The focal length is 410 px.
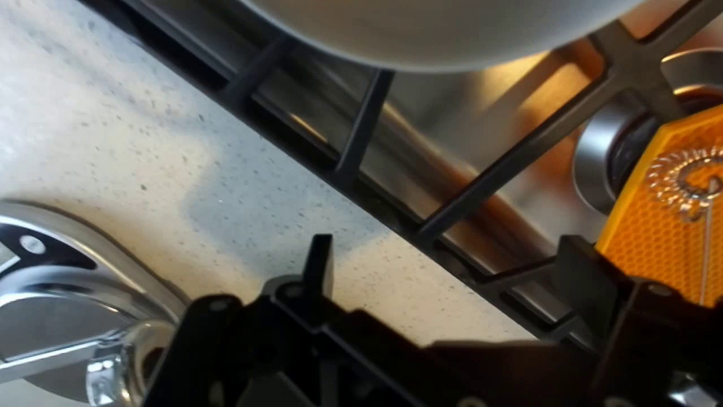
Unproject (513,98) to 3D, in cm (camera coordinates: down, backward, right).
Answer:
(-6.8, -26.5, 9.6)

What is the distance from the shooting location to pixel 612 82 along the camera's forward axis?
191 mm

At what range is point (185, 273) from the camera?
1.061 feet

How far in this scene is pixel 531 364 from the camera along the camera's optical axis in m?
0.090

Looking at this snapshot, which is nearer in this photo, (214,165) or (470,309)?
(214,165)

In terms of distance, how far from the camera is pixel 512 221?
12.15 inches

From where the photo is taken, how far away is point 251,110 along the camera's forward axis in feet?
0.678

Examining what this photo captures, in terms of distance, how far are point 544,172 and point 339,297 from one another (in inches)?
7.16

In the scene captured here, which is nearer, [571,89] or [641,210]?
[641,210]

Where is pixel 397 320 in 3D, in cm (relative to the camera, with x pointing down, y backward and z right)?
(9.6, -34.7, 2.8)

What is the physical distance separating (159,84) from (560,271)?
0.232 meters

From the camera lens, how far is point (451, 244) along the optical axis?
0.910ft

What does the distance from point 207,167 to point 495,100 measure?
0.630ft

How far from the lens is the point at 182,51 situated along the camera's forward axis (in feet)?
0.650

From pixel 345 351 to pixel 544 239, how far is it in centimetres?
27.4

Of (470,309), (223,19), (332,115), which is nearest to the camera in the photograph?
(223,19)

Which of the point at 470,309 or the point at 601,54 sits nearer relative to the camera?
the point at 601,54

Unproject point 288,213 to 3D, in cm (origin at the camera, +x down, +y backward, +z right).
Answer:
(0.6, -29.1, -5.3)

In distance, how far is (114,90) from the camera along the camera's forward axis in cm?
24.5

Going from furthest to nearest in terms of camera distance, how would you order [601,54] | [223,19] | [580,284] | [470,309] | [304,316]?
[470,309]
[223,19]
[601,54]
[580,284]
[304,316]

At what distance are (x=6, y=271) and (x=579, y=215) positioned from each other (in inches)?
16.61

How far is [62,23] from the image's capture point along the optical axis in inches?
8.84

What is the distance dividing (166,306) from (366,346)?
28.4 centimetres
